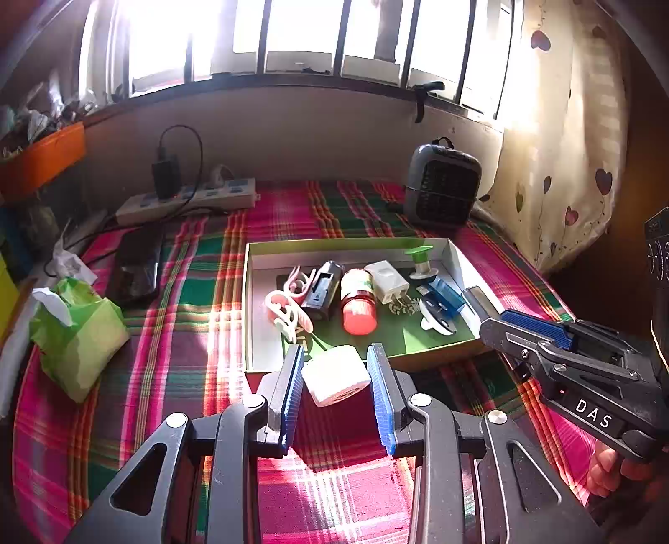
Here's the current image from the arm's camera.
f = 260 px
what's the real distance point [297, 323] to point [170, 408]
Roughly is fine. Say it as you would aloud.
thirteen centimetres
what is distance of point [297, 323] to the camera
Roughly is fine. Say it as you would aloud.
twenty-one centimetres
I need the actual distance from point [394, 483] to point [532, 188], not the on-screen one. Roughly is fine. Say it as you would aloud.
sixty-one centimetres
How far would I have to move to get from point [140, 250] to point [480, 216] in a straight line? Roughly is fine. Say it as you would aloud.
sixty centimetres
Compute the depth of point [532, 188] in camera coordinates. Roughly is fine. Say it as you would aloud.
forty-two centimetres
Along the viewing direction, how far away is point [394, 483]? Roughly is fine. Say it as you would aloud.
thirteen centimetres
